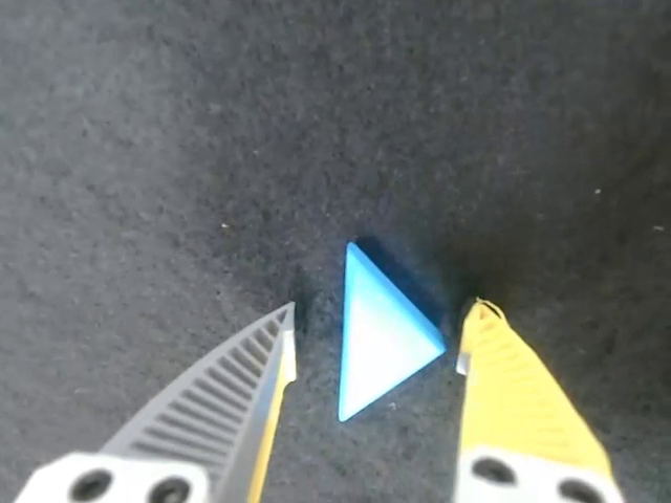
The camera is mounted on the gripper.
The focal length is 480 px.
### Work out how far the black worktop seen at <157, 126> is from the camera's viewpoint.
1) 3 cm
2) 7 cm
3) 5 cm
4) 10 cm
4

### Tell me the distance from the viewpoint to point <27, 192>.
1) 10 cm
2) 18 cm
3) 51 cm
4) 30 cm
1

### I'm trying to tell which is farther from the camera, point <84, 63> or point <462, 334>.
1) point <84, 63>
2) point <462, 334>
2

